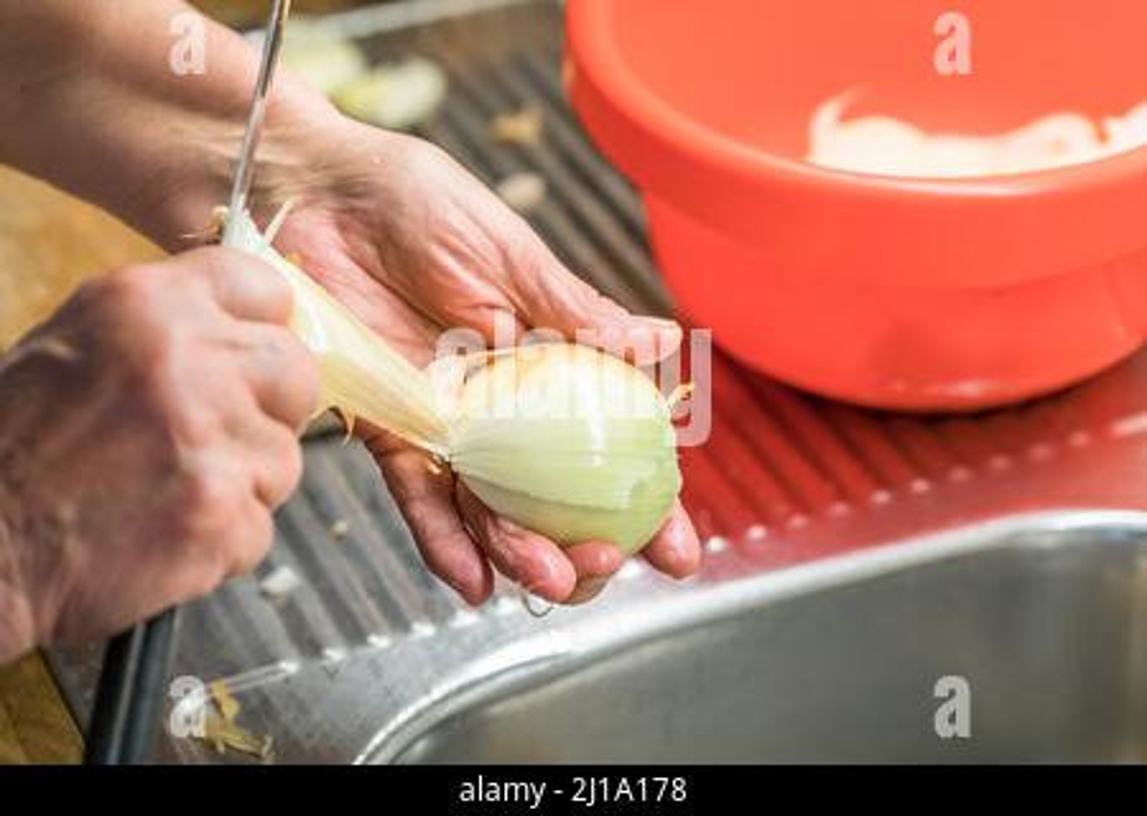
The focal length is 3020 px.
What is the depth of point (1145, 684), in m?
0.99
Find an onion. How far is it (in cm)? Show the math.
Location: (505, 416)
Edges: (225, 243), (674, 498)
Size in the image = √((674 - 225)² + (498 - 243)²) = 516 px
True size ≈ 14.5 cm
Distance = focal length · true size / size in the image = 3020 · 14.5 / 516 = 84.9 cm
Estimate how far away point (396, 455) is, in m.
0.87
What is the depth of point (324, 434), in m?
1.03
